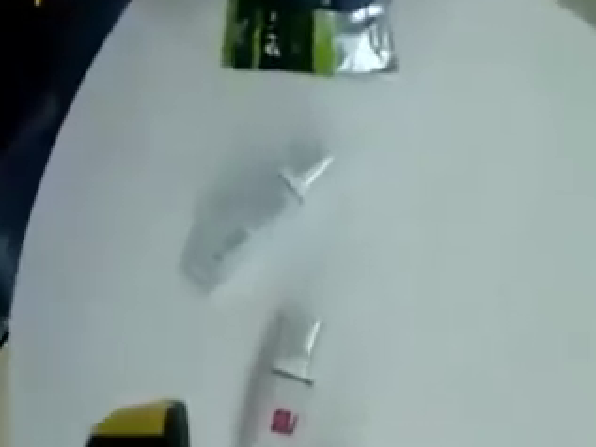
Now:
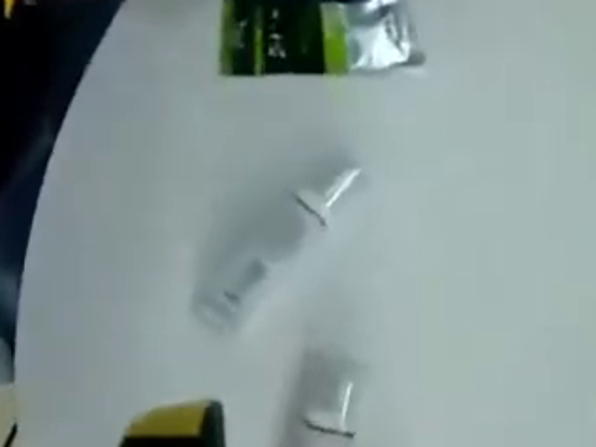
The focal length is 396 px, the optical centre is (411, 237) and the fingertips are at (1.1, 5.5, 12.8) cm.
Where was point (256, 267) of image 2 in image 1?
[239, 233]
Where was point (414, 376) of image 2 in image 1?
[370, 337]
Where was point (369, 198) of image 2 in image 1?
[344, 181]
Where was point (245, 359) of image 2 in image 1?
[224, 313]
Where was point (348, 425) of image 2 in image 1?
[309, 373]
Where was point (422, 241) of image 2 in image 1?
[385, 222]
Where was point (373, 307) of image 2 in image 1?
[338, 274]
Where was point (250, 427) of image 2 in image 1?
[224, 374]
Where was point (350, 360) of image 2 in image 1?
[316, 318]
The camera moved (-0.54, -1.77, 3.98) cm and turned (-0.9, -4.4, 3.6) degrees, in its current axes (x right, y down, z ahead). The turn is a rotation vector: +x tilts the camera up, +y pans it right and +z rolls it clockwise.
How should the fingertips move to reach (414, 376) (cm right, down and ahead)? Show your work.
Same point in image 1: (370, 337)
Lens distortion: too large to triangulate
Depth by eye ≈ 24.0 cm
Right of the camera ≈ 0.2 cm
Down from the camera ≈ 8.8 cm
Offset = (right, down, depth) − fingertips = (0.2, 8.8, 24.0) − (1.1, 5.5, 12.8) = (-0.9, 3.3, 11.2) cm
Between the fingers? no
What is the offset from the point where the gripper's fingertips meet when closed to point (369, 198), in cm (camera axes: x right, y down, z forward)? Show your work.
Same point in image 1: (344, 181)
Lens distortion: too large to triangulate
Depth by eye ≈ 25.8 cm
Right of the camera = (x − centre x) × depth ÷ focal length = (369 − 411) × 25.8 ÷ 396 = -2.7 cm
Down from the camera = (y − centre y) × depth ÷ focal length = (198 − 237) × 25.8 ÷ 396 = -2.5 cm
Offset = (right, down, depth) − fingertips = (-2.7, -2.5, 25.8) − (1.1, 5.5, 12.8) = (-3.8, -8.0, 13.0) cm
Between the fingers? no
